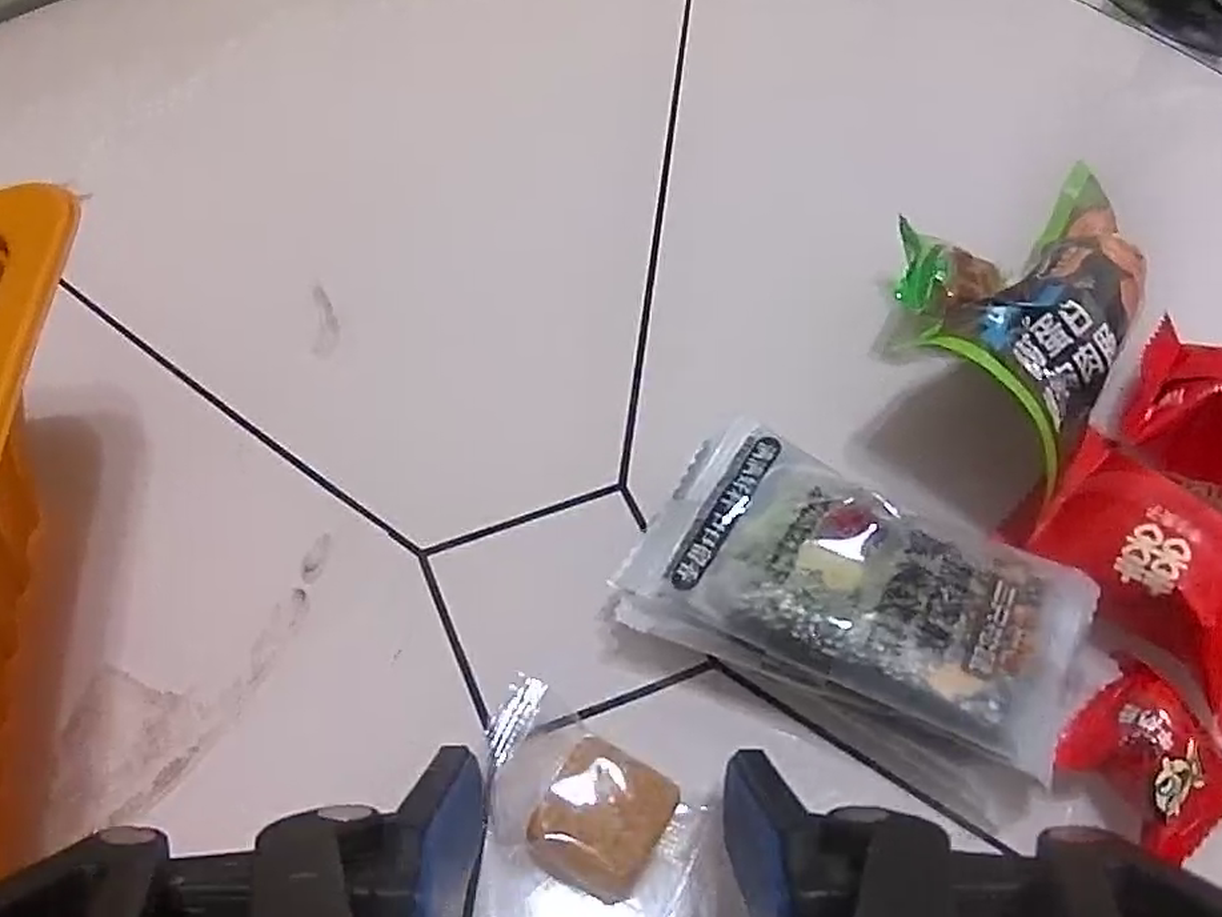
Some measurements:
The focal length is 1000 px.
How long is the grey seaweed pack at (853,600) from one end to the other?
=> Roughly 8.4 cm.
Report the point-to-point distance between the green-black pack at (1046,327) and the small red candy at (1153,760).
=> Roughly 9.8 cm.
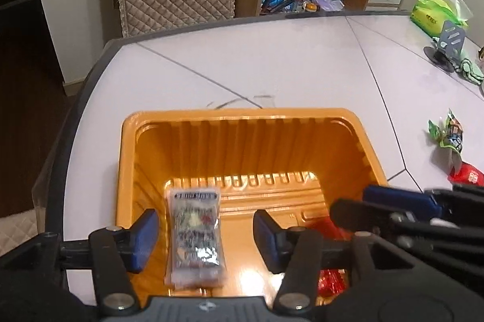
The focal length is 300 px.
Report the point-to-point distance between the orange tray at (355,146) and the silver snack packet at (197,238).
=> Roughly 16.2 cm.
